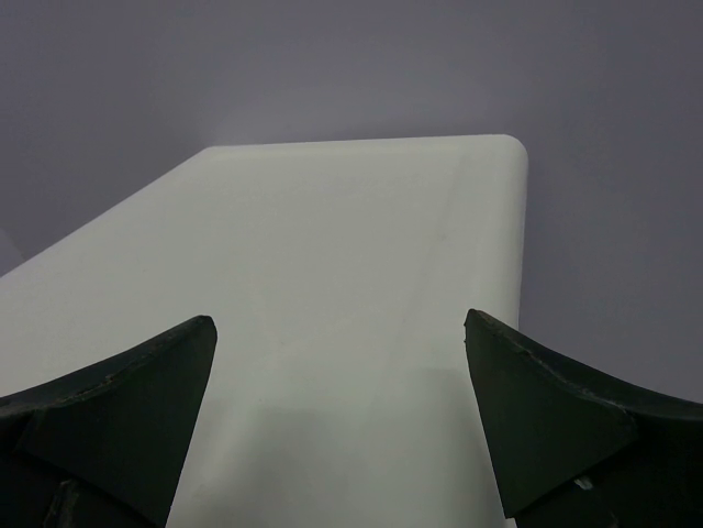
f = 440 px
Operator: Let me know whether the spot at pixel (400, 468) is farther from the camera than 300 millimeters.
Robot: No
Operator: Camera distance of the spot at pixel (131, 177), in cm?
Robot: 52.4 centimeters
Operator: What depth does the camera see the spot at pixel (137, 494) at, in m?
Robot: 0.096 meters
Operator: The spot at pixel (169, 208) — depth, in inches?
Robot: 12.0 inches
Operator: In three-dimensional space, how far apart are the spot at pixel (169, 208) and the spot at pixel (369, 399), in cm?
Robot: 22.2 centimeters
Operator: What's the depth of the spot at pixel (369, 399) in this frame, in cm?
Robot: 15.3 centimeters
